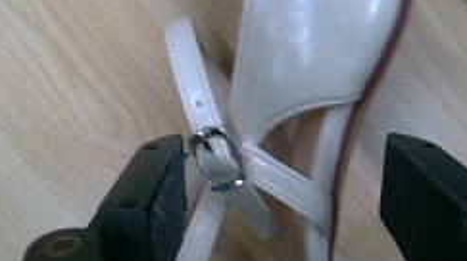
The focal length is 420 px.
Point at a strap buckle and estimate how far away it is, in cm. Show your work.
Position in the image: (233, 179)
Edges: (204, 128), (233, 187)
Apparent span = sqrt((233 - 204)**2 + (187 - 128)**2) = 66 px
Real span ~ 1.8 cm
Depth = focal length * real span / apparent span = 420 * 1.8 / 66 = 11.5 cm
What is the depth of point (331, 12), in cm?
11.2
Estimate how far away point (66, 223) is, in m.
0.166
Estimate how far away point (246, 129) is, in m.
0.122
